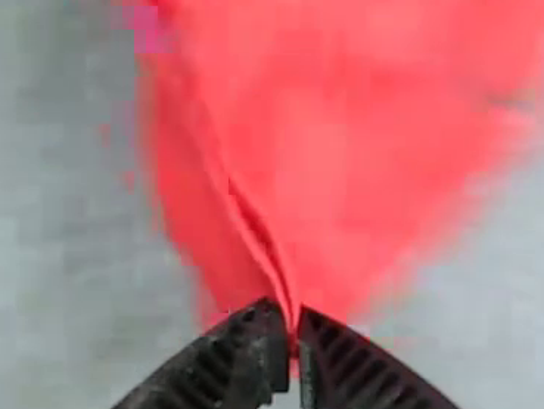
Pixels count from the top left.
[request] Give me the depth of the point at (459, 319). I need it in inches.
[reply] 9.8 inches.
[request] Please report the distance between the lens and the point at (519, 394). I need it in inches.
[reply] 10.5 inches.
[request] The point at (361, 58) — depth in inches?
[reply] 7.8 inches.
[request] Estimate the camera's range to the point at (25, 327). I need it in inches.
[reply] 8.4 inches.
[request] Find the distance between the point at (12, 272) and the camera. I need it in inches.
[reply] 8.2 inches.
